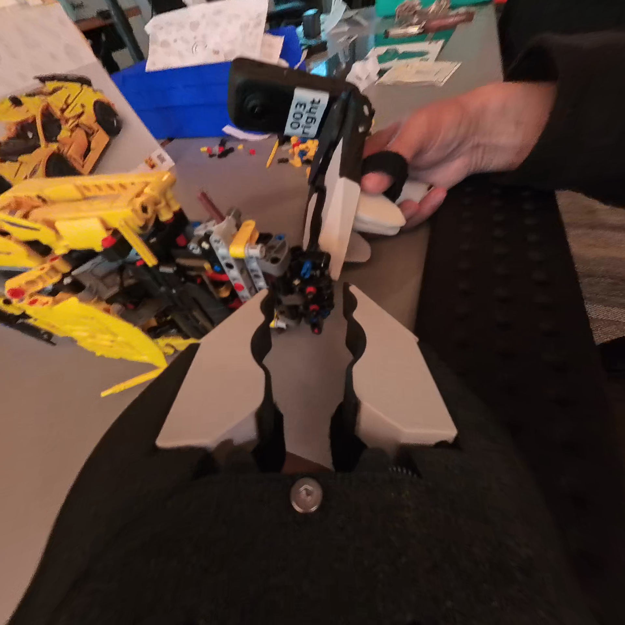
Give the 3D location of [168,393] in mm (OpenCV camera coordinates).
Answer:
(-41, 23, 74)

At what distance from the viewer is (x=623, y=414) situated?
0.680 ft

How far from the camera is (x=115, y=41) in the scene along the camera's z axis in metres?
1.504

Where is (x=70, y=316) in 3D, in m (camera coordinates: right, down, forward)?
(-0.124, 0.002, 0.134)

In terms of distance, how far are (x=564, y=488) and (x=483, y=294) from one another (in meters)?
0.112

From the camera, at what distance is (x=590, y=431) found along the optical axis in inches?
4.97

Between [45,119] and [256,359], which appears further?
[45,119]

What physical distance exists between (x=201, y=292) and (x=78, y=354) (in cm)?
17.6

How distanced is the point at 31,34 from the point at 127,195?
0.397 metres

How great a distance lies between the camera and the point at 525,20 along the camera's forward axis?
82.2 cm

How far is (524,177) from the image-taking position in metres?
0.234

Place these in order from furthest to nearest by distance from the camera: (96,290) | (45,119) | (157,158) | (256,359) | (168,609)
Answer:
(157,158)
(45,119)
(96,290)
(256,359)
(168,609)

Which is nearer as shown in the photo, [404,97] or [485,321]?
[485,321]

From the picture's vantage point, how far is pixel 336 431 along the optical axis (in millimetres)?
161

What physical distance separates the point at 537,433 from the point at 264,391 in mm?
141

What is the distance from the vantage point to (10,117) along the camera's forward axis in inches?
11.20

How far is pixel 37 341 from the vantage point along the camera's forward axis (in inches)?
9.62
